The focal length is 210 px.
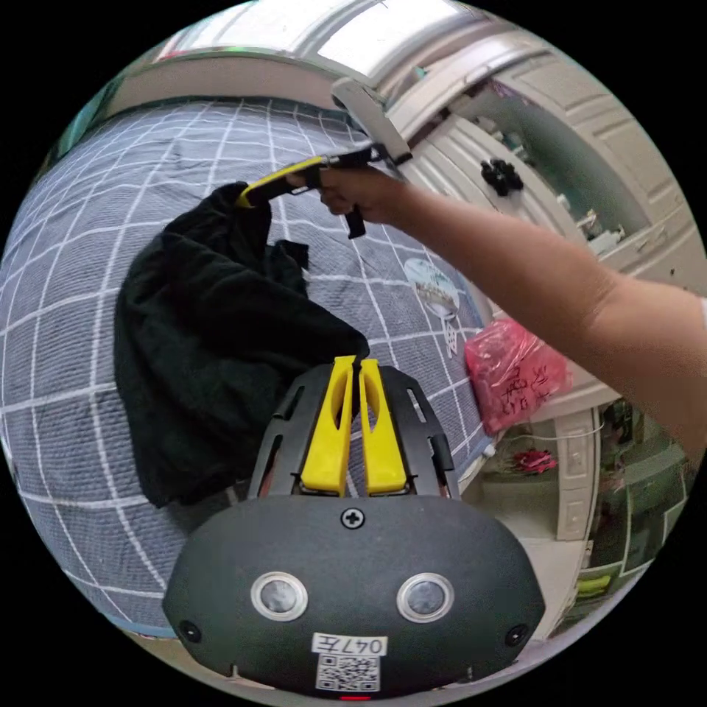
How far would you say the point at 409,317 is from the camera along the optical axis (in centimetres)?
50.8

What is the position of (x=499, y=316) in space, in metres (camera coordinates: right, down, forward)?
(0.555, -0.165, 0.677)

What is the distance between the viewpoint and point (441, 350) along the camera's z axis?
1.780 feet

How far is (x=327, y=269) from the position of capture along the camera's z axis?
410 mm

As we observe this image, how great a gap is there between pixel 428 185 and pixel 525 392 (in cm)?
96.6

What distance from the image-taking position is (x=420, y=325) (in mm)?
522

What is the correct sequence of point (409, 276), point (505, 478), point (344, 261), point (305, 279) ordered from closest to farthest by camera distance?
point (305, 279)
point (344, 261)
point (409, 276)
point (505, 478)

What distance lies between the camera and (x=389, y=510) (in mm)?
48

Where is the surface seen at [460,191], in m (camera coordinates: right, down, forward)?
(0.449, -0.713, 0.644)

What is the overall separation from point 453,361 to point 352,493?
1.446ft

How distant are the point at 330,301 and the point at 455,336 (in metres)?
0.425

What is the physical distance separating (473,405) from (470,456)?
0.152 m

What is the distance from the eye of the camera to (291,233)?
0.388 metres

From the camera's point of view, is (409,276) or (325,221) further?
(409,276)

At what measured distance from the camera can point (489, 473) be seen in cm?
121.6

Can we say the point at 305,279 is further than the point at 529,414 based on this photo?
No

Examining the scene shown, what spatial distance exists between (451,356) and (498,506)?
146.6 cm

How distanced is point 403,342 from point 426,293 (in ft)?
0.755

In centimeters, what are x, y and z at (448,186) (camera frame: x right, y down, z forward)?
(41.0, -76.2, 67.3)

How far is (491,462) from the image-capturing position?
3.840ft

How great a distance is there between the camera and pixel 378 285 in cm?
48.5

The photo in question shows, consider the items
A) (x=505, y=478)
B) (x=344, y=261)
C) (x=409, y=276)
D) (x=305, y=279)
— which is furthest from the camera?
(x=505, y=478)

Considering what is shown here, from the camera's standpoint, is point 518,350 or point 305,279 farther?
point 518,350
